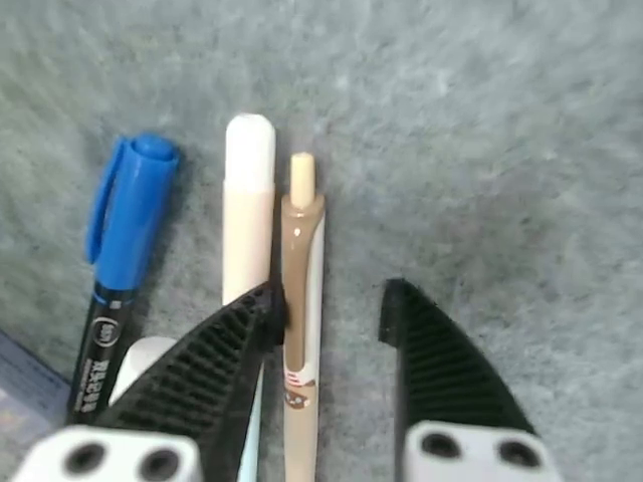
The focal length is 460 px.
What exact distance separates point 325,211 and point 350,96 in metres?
0.03

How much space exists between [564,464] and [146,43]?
0.562 ft

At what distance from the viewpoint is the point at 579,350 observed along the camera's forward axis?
0.411ft

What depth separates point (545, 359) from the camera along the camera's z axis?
128 millimetres

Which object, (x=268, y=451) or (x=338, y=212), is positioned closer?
(x=338, y=212)

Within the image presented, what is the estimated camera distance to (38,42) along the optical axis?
9.6 centimetres

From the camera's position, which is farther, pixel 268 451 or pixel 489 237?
pixel 268 451

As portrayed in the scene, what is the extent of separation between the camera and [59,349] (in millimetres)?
139

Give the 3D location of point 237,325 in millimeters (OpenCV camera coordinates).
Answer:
(-18, 21, 105)

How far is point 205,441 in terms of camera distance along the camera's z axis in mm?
80

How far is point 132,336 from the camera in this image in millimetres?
134

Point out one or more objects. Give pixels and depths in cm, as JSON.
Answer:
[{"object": "brown pen", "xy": [301, 291], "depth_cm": 11.3}, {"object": "pale pen", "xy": [248, 201], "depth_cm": 10.4}]

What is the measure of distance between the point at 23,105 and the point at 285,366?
0.296ft

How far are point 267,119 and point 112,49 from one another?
35mm

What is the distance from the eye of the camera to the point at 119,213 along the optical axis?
0.348 feet

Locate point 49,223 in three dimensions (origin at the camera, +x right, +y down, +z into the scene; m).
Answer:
(-0.068, -0.003, 0.117)

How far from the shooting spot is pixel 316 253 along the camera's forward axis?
11.0 centimetres
